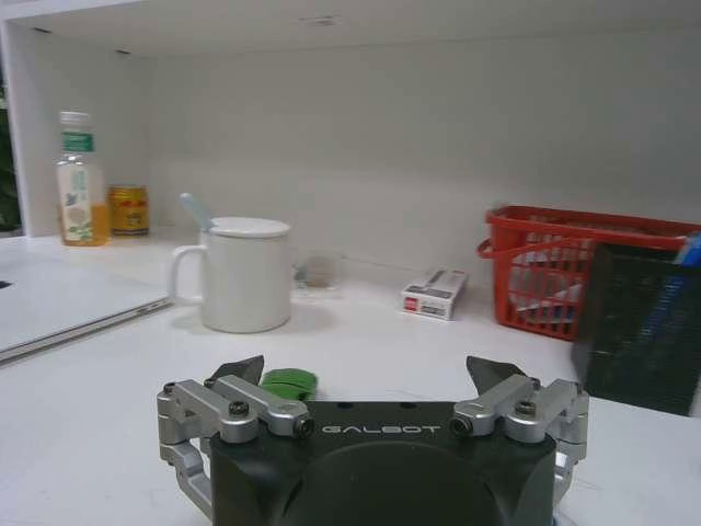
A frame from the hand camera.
point column 607, row 481 camera distance: 24.1 cm.
point column 420, row 145 camera range: 62.3 cm.
measured depth of point column 500, row 173: 58.0 cm.
measured depth of point column 455, row 52: 57.6 cm.
